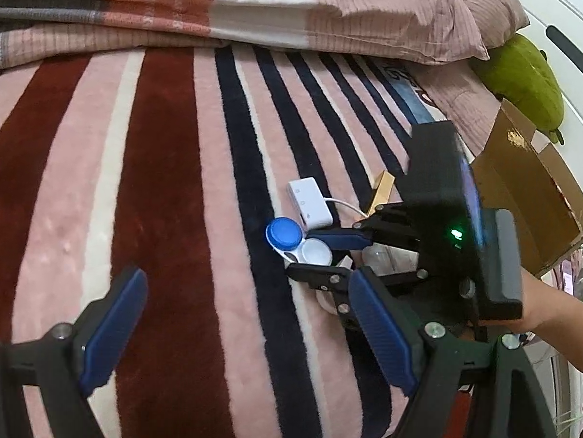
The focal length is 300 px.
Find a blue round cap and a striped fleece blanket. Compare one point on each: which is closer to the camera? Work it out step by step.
Blue round cap: pixel (283, 233), depth ≈ 24.8 cm
Striped fleece blanket: pixel (8, 192), depth ≈ 20.0 cm
Comparison: 20.0 < 24.8
Closer: striped fleece blanket
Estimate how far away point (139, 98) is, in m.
0.316
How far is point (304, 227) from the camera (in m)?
0.267
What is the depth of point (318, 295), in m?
0.230
